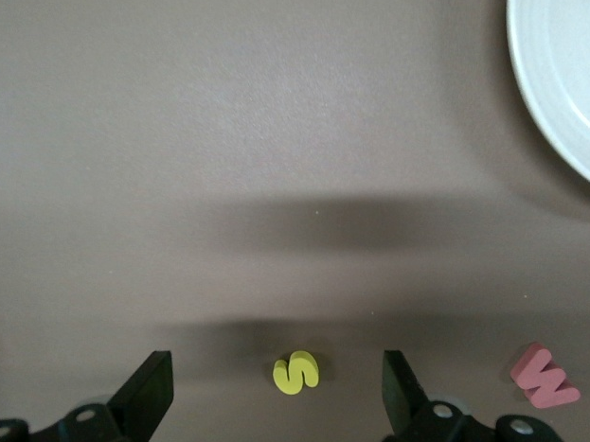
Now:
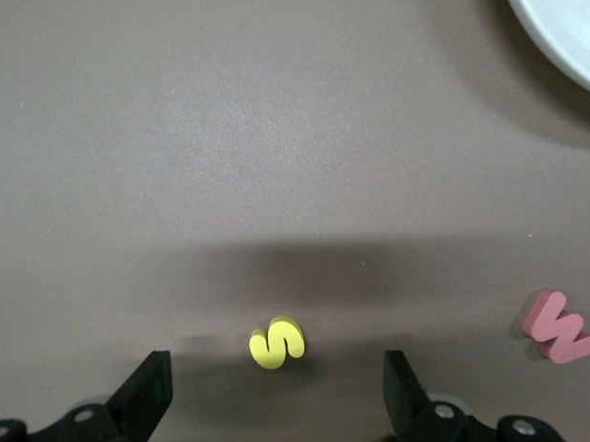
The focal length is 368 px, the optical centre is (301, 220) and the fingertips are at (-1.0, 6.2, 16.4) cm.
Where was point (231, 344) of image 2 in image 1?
[257, 371]
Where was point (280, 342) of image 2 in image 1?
[298, 374]
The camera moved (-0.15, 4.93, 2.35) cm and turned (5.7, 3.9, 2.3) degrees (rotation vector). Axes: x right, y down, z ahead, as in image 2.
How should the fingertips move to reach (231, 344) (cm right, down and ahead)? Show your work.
In image 1: (257, 371)
Lens distortion: small
Corrected for the turn = (257, 371) rotated by (-5.7, -3.9, -2.3) degrees = (236, 420)
Shift in y = 420 - 344 = 76 px
Pixels from centre = 420 - 220 = 200 px
Depth = (focal length · move down - pixels from centre · move ahead) / shift = (368 · 4.93 - 200 · 2.35) / 76 = (1814.24 - 470) / 76 = 1344.24 / 76 = 17.7 cm
Right of the camera = (x - centre x) · depth / focal length = (231 - 301) · 17.7 / 368 = -3.4 cm
Down from the camera = (y - centre y) · depth / focal length = (344 - 220) · 17.7 / 368 = 6.0 cm
From the fingertips = (right, down, depth) - fingertips = (-3.4, 6.0, 17.7) - (-1.0, 6.2, 16.4) = (-2.4, -0.2, 1.3) cm
Between the fingers? maybe
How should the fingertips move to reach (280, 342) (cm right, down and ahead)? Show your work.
In image 1: (298, 374)
Lens distortion: small
Corrected for the turn = (298, 374) rotated by (-5.7, -3.9, -2.3) degrees = (279, 420)
Shift in y = 420 - 342 = 78 px
Pixels from centre = 420 - 220 = 200 px
Depth = (focal length · move down - pixels from centre · move ahead) / shift = (368 · 4.93 - 200 · 2.35) / 78 = (1814.24 - 470) / 78 = 1344.24 / 78 = 17.2 cm
Right of the camera = (x - centre x) · depth / focal length = (280 - 301) · 17.2 / 368 = -1.0 cm
Down from the camera = (y - centre y) · depth / focal length = (342 - 220) · 17.2 / 368 = 5.7 cm
From the fingertips = (right, down, depth) - fingertips = (-1.0, 5.7, 17.2) - (-1.0, 6.2, 16.4) = (0.0, -0.5, 0.8) cm
Between the fingers? maybe
